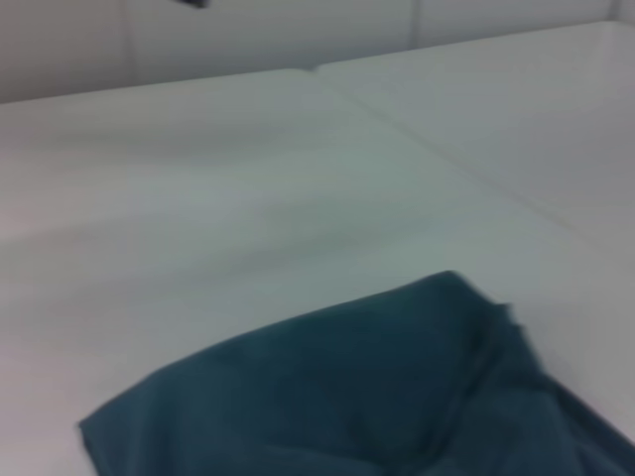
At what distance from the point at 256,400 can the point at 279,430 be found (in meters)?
0.02

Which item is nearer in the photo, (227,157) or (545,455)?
(545,455)

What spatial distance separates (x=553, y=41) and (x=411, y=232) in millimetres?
659

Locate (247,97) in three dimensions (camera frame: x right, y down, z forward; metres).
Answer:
(-0.088, -0.168, 0.705)

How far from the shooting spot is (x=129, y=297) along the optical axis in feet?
1.27

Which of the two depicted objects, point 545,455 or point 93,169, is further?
point 93,169

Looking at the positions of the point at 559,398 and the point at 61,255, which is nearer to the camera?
the point at 559,398

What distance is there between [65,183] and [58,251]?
0.10m

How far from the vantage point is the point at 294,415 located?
0.931 ft

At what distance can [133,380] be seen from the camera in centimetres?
33.1

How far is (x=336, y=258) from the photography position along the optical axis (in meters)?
0.43

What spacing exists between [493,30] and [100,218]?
0.76m

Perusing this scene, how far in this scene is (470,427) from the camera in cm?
28.2

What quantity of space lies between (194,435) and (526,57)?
79.3cm

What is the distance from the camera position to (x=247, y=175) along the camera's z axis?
0.54 m

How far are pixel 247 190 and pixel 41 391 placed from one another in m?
0.24

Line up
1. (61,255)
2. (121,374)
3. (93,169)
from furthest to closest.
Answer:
(93,169)
(61,255)
(121,374)

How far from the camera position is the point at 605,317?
15.39 inches

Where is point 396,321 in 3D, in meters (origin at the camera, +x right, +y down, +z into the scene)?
(0.042, 0.046, 0.340)

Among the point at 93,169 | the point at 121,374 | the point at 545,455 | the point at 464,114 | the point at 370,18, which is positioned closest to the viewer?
the point at 545,455

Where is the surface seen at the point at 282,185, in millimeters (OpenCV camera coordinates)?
(-36, -48, 524)

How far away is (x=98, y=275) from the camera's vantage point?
0.41m

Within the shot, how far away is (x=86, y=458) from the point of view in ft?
0.94
